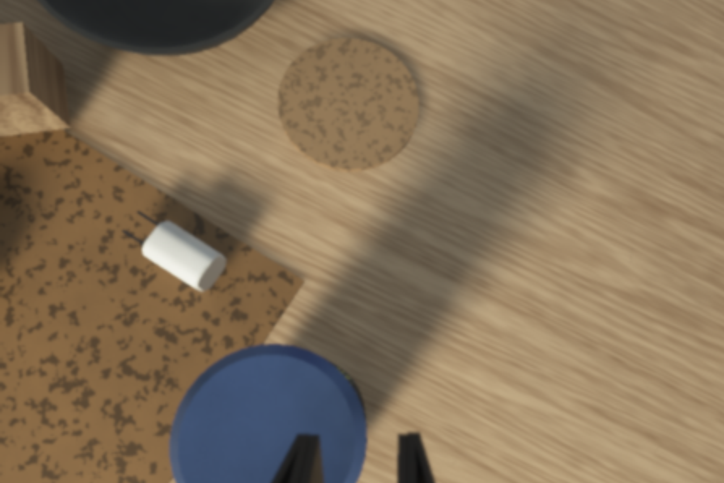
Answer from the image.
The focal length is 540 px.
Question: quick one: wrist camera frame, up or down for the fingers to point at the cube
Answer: up

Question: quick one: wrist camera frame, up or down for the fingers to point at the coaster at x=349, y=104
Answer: up

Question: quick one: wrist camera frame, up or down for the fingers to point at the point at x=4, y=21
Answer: up

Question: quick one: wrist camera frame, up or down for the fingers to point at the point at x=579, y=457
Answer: down

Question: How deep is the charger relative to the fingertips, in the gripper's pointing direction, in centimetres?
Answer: around 18 centimetres

